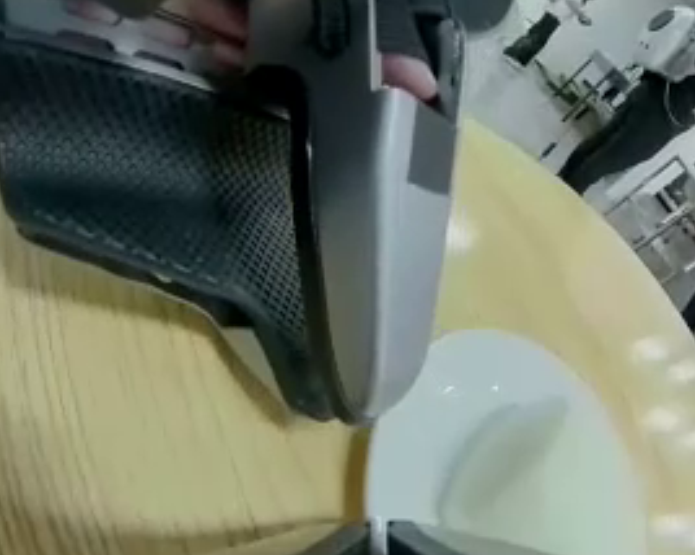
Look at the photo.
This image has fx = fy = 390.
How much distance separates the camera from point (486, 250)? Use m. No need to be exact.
0.23 meters or so.

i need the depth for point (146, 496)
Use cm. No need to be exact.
That's 9 centimeters.

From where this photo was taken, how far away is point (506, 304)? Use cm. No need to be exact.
Close to 21 centimeters.

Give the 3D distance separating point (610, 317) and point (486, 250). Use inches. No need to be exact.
Close to 5 inches.

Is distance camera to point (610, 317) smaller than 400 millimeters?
yes

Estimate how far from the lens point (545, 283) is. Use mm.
It's about 236 millimeters away.

